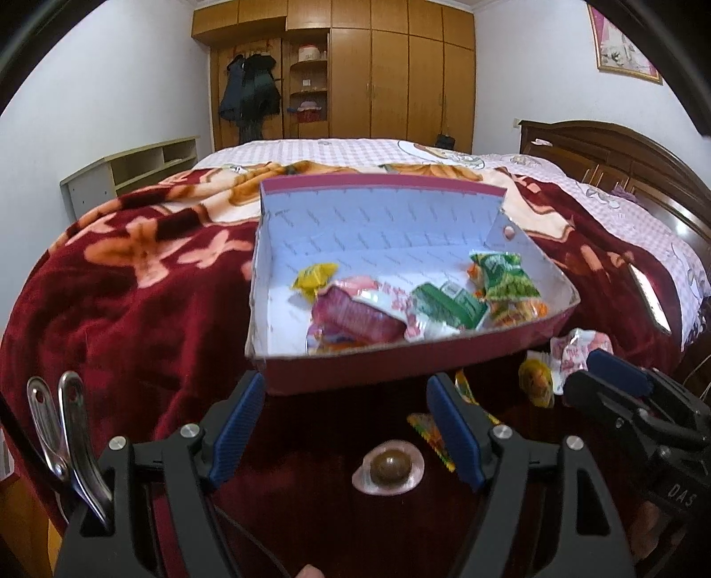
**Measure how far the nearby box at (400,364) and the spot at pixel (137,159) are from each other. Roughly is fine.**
About 170 cm.

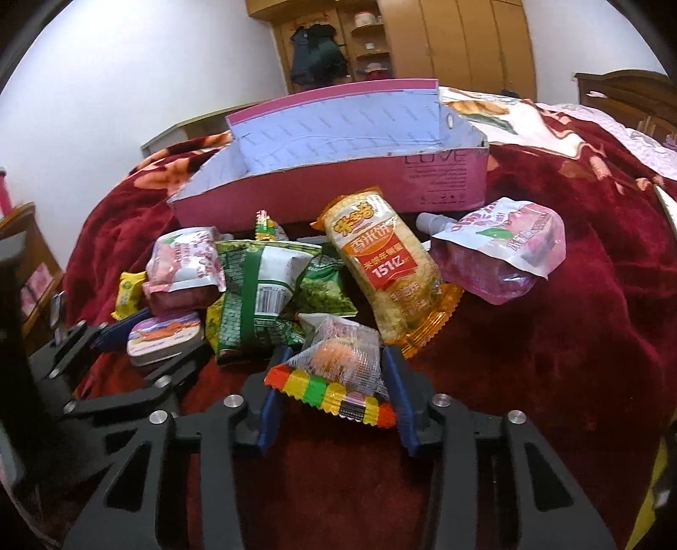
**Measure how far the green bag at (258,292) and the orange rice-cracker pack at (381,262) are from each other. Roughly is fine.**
About 6 cm.

